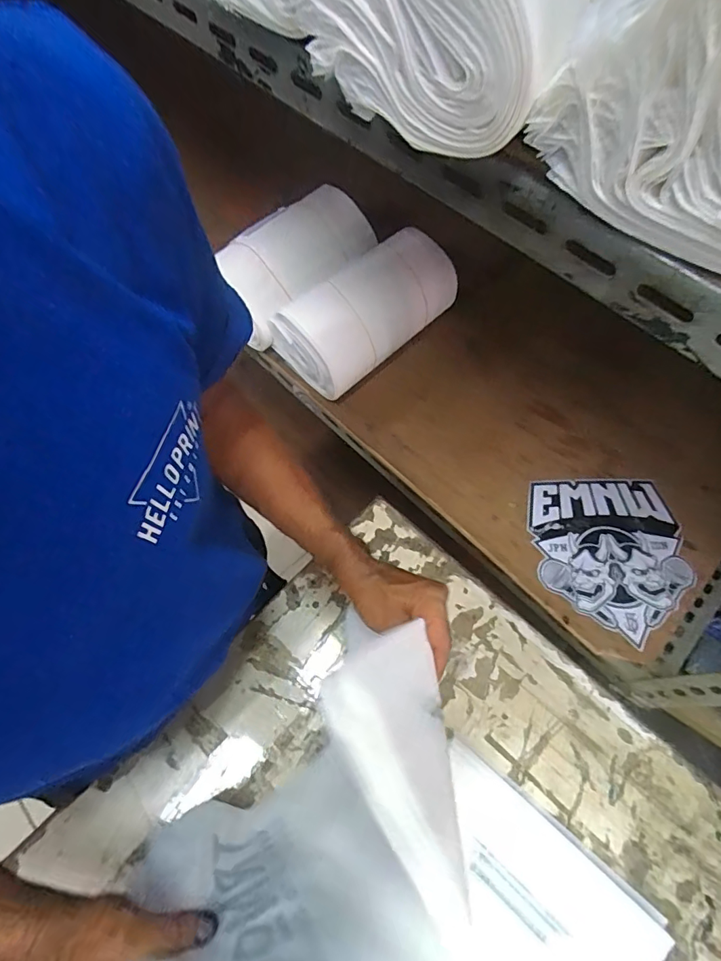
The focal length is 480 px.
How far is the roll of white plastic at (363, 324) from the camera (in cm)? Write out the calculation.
Edge pixels: (291, 369), (441, 248)
Real span ~ 27.0 cm
Span in the image = sqrt((441 - 291)**2 + (369 - 248)**2) = 193 px
Depth = focal length * real span / span in the image = 480 * 27.0 / 193 = 67.2 cm
